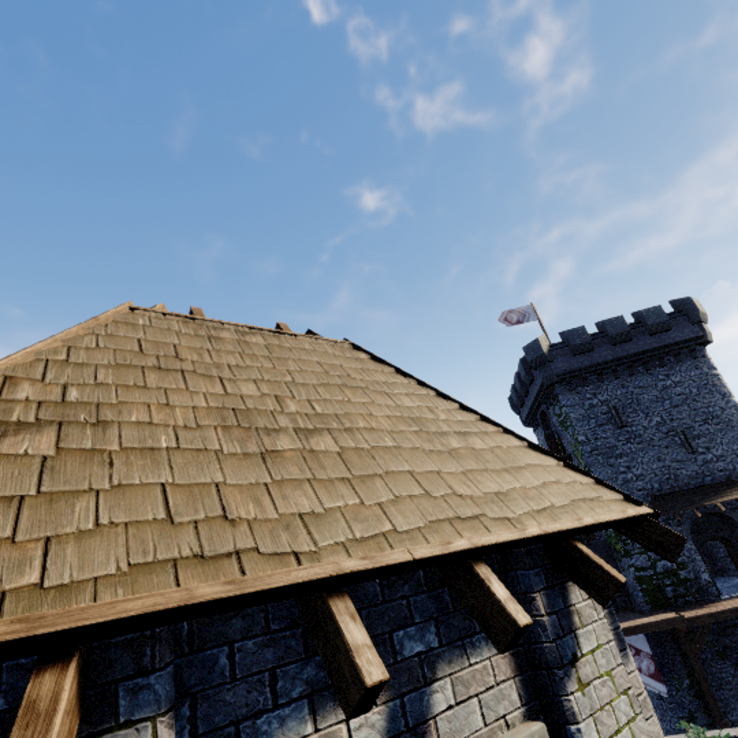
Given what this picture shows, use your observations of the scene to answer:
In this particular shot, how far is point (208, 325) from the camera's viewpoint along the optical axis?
5.24 metres

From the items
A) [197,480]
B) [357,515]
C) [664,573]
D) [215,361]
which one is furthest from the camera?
[664,573]

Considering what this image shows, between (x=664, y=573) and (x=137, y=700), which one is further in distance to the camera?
(x=664, y=573)

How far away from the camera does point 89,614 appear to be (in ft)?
5.90

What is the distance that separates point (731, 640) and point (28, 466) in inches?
1217

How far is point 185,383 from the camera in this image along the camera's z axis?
12.7ft

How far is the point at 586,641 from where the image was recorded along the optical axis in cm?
377

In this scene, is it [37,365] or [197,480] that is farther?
[37,365]

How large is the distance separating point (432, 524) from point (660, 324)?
31880mm

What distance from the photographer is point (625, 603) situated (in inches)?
1014

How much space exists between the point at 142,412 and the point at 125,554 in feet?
4.38

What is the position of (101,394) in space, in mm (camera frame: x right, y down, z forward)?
(-1978, 199, 3234)

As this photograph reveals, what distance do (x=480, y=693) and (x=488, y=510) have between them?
1325mm

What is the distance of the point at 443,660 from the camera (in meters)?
3.16

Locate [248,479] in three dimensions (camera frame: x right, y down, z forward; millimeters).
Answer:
(-824, 761, 2960)

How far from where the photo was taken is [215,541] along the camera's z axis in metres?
2.40

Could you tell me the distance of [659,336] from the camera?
28928 millimetres

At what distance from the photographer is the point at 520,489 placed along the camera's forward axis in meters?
4.29

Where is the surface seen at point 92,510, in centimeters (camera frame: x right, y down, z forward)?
(-147, 76, 230)

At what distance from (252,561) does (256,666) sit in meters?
0.67

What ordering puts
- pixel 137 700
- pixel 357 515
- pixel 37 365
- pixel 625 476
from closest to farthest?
pixel 137 700 < pixel 357 515 < pixel 37 365 < pixel 625 476

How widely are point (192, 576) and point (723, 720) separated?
27768mm

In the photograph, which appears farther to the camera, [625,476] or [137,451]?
[625,476]
